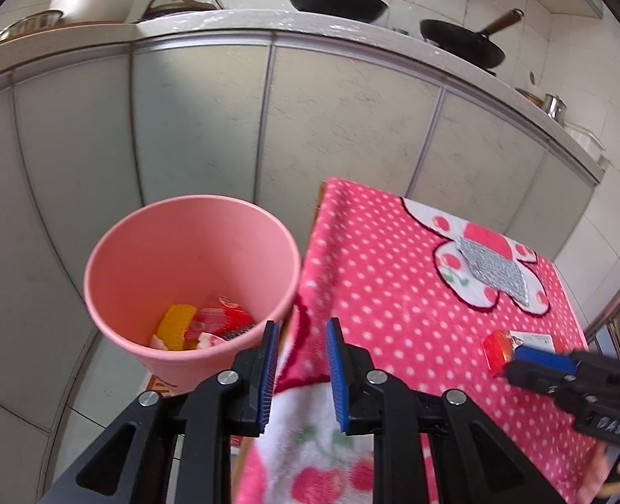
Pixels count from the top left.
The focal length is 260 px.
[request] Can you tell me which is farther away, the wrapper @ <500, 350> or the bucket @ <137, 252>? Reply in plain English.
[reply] The bucket.
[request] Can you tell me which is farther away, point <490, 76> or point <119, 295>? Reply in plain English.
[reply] Point <490, 76>.
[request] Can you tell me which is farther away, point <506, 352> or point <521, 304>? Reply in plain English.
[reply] Point <521, 304>.
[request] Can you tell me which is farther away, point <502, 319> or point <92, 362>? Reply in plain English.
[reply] Point <92, 362>.
